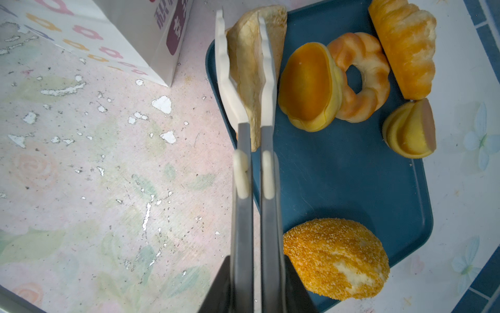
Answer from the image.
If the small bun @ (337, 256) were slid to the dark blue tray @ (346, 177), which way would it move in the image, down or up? up
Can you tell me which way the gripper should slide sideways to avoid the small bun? left
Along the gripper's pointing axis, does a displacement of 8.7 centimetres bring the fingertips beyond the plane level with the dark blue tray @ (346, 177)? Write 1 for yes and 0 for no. 0
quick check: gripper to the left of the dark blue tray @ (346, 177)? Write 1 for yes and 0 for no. 1
